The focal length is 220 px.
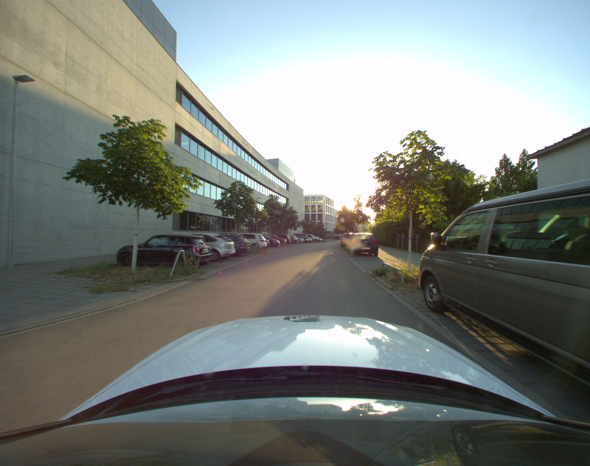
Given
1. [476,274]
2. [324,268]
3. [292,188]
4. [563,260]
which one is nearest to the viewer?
[563,260]

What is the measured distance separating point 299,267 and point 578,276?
816 centimetres

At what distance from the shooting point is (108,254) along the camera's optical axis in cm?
1240

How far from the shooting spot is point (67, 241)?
10.4 meters

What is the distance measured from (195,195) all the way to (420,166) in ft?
63.9

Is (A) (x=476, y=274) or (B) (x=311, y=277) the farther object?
(B) (x=311, y=277)

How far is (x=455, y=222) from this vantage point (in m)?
3.63

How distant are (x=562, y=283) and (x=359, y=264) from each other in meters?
8.42

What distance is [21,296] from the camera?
495 cm

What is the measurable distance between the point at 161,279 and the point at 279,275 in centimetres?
370

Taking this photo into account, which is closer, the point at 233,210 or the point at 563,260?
the point at 563,260

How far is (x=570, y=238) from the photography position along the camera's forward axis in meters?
1.93

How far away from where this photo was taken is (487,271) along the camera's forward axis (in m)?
2.76

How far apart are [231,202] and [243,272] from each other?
930 centimetres

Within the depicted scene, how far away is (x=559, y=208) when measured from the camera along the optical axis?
2.08 meters

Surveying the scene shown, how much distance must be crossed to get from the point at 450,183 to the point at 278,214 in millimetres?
17629

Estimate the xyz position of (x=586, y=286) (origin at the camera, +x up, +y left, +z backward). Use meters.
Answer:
(-0.44, -2.32, -1.79)

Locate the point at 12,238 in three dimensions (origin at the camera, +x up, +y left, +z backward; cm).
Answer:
(-25, 1090, -838)

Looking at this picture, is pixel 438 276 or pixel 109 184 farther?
pixel 109 184

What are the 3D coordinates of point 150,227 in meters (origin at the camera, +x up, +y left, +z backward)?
(0.31, 10.37, -15.38)

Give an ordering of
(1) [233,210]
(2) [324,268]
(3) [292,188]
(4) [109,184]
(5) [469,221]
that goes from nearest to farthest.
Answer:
1. (5) [469,221]
2. (4) [109,184]
3. (2) [324,268]
4. (1) [233,210]
5. (3) [292,188]

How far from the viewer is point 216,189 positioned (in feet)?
82.4

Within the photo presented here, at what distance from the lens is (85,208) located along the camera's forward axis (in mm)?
11189
